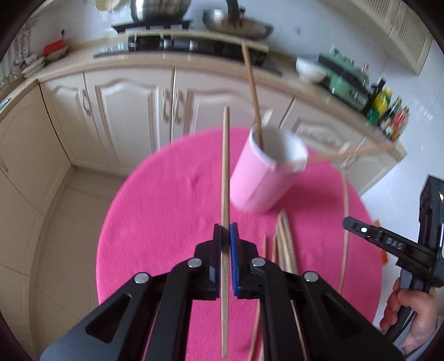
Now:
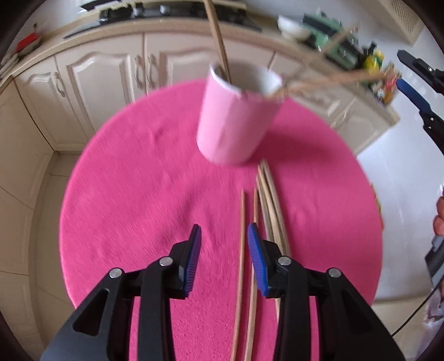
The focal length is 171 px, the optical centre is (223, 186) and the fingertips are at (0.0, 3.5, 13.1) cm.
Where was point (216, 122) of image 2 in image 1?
[250, 183]
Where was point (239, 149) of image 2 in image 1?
[265, 203]
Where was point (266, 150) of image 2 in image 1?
[285, 201]
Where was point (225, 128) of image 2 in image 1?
[257, 189]
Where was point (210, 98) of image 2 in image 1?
[246, 163]
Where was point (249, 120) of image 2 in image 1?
[277, 185]
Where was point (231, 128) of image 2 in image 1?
[261, 190]
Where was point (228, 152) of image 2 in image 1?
[256, 205]
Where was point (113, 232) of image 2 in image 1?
[155, 263]
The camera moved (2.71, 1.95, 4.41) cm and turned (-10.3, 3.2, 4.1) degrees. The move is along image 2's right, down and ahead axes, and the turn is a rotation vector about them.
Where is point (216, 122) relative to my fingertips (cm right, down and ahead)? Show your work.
Match in image 1: (250, 183)
Lens distortion: too large to triangulate
Depth by eye ≈ 16.2 cm
Right of the camera ≈ -0.7 cm
Down from the camera ≈ -6.3 cm
Offset = (right, down, depth) − fingertips = (-0.7, -6.3, 16.2) − (0.0, 3.5, 13.1) = (-0.7, -9.8, 3.1) cm
Would closing now pinch that exact spot? no
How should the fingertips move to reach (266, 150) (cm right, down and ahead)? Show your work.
Match in image 1: (285, 201)
Lens distortion: too large to triangulate
Depth by eye ≈ 24.9 cm
Right of the camera ≈ 6.5 cm
Down from the camera ≈ -5.3 cm
Offset = (right, down, depth) − fingertips = (6.5, -5.3, 24.9) − (0.0, 3.5, 13.1) = (6.5, -8.8, 11.8) cm
Would closing now pinch that exact spot? no
